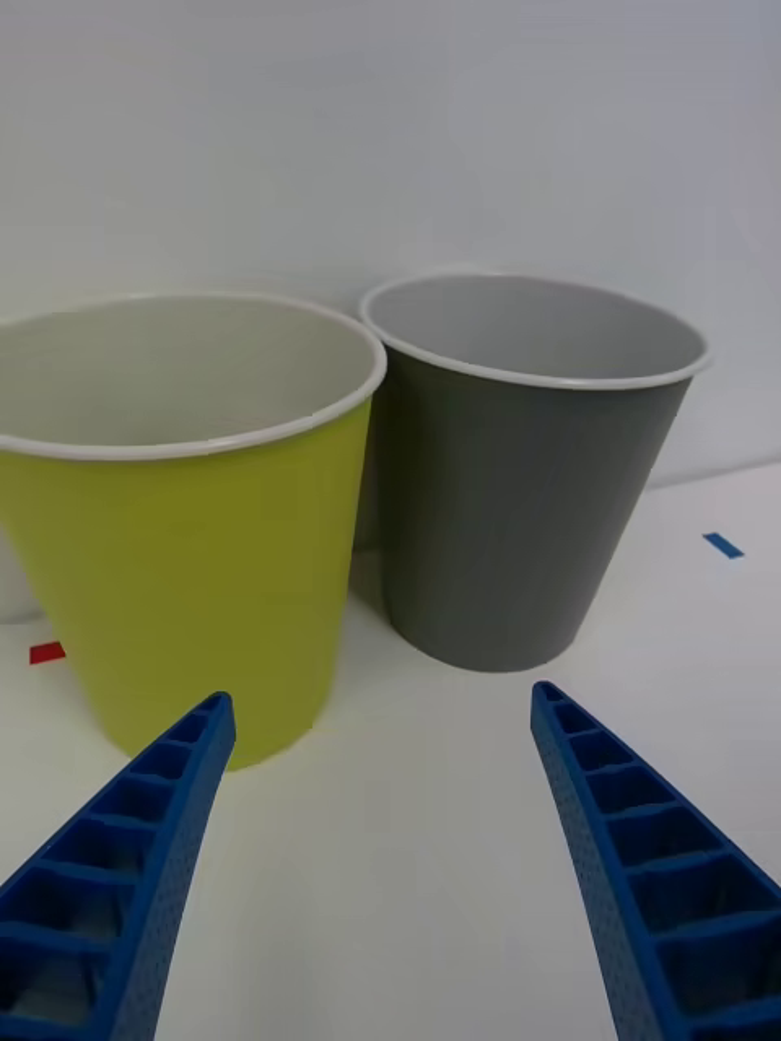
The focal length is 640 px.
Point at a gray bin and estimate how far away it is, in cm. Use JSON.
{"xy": [511, 449], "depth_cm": 33.5}
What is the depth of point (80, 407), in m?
0.37
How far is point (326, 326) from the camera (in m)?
0.37
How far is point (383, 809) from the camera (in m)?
0.36
